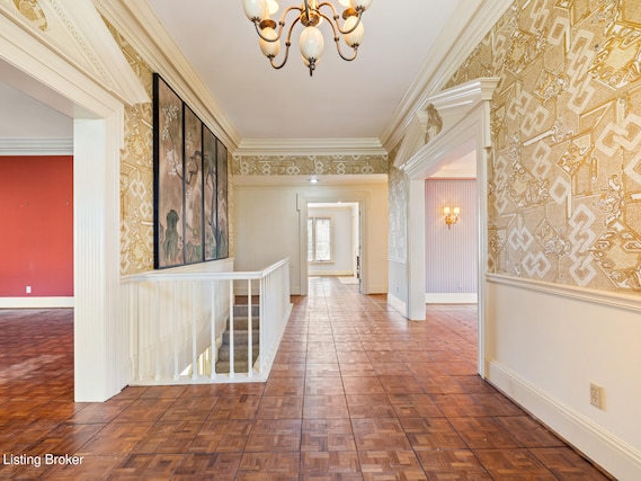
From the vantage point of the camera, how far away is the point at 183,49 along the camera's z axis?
3.22 m

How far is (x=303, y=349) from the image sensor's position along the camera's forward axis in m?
3.62

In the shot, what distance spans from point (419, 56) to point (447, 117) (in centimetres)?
71

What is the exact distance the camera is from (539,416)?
208 centimetres

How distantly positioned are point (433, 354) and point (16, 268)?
7.19 metres

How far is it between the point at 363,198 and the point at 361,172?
4.58ft

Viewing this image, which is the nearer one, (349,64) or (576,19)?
(576,19)

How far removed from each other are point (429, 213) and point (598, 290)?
15.8 ft

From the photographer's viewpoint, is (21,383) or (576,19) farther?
(21,383)

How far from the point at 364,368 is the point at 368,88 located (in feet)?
10.6

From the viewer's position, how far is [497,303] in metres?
2.57

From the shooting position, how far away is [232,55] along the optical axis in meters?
3.35

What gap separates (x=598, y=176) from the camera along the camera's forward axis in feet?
5.41

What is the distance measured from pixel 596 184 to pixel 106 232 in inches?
119

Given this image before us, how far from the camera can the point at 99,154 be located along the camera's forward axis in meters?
2.38

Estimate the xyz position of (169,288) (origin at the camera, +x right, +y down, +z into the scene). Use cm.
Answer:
(-145, 47, 318)

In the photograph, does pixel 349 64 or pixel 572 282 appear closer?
pixel 572 282

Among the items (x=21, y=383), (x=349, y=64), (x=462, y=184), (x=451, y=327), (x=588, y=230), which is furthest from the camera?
(x=462, y=184)

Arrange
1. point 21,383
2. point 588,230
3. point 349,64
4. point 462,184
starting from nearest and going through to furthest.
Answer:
point 588,230 → point 21,383 → point 349,64 → point 462,184

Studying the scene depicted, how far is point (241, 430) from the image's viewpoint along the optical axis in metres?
2.02

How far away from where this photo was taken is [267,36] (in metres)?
1.98

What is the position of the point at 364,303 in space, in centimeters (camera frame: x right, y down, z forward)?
(86, 123, 647)

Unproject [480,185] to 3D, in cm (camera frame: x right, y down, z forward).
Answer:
(133, -46, 277)
